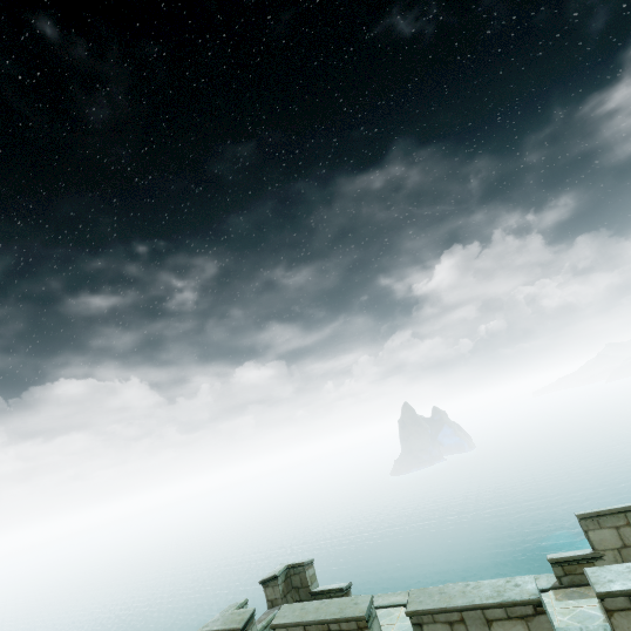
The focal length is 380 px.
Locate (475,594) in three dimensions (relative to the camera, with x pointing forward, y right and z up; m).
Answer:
(6.45, 2.76, -4.92)

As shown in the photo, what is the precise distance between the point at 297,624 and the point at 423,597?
2659mm

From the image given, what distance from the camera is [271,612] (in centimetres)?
996

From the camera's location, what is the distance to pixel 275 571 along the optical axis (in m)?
10.9

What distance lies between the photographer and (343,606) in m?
7.30

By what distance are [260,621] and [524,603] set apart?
282 inches

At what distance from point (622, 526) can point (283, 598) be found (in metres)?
8.66

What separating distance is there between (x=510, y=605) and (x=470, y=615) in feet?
2.25

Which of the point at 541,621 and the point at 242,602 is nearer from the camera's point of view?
the point at 541,621

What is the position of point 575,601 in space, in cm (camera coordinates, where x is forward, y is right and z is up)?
(783, 538, -604)

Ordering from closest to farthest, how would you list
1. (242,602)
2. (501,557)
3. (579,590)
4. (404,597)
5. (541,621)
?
(541,621) → (579,590) → (242,602) → (404,597) → (501,557)

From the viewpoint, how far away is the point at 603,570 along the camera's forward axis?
605 centimetres

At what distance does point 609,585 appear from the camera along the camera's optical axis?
571 centimetres

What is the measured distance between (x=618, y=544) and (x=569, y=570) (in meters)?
1.18

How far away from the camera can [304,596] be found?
10.7 meters

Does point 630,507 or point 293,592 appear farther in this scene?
point 293,592

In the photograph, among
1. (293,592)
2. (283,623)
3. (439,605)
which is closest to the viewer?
(439,605)

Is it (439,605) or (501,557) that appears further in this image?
(501,557)

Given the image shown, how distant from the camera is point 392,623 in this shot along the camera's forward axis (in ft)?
29.1

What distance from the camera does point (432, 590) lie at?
22.7 feet

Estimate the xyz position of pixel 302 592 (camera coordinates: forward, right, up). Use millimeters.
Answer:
(10721, -462, -8366)

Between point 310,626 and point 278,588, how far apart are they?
3742 mm

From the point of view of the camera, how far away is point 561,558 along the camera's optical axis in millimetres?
8600
